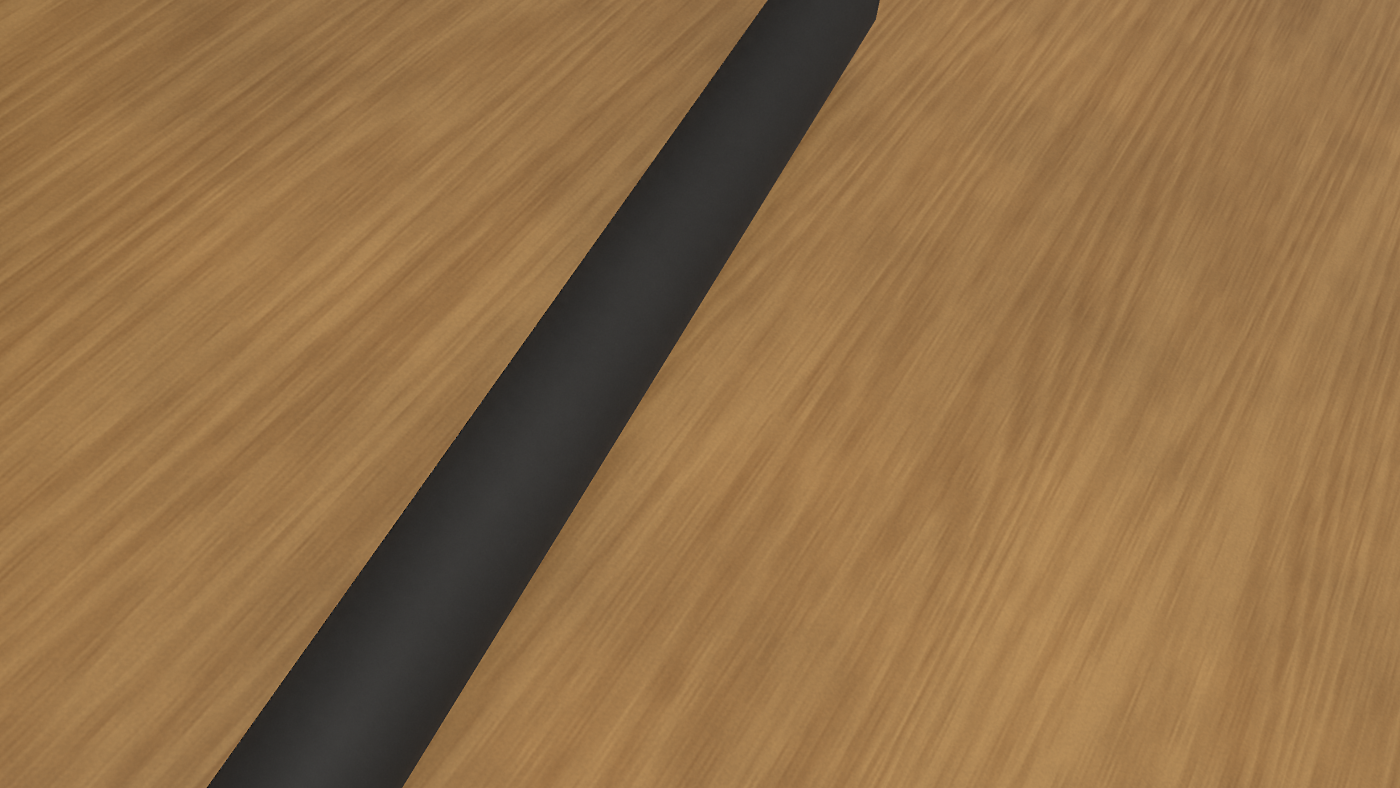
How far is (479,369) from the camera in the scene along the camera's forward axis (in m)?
0.372

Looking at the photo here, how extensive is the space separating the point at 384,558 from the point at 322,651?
2.2 centimetres

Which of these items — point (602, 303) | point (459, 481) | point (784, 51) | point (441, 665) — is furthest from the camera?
point (784, 51)

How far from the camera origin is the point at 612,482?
0.365 meters

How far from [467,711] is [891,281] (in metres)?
0.158

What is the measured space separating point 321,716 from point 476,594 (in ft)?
0.119

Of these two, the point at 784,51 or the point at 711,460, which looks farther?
the point at 784,51

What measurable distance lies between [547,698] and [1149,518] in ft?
0.488

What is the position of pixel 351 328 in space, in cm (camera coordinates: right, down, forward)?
(-6.8, -1.3, 36.8)

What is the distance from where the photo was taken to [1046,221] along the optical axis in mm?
463

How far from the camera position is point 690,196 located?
0.386 metres

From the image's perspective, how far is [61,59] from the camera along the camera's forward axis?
0.388 m

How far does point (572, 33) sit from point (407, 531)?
6.85 inches

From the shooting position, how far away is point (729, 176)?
39.6 cm

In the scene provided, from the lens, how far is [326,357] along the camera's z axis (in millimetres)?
361

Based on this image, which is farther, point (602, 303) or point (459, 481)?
point (602, 303)

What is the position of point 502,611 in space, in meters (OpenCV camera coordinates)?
(-0.033, 0.036, 0.316)

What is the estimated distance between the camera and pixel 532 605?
1.117 ft

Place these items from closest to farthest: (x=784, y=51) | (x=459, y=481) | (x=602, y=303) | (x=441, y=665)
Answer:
(x=441, y=665), (x=459, y=481), (x=602, y=303), (x=784, y=51)

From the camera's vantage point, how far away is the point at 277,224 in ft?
1.243

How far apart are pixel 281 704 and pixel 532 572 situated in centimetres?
5.5

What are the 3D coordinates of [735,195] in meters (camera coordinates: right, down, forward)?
(0.007, -0.041, 0.395)

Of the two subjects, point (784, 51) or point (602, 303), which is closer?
point (602, 303)
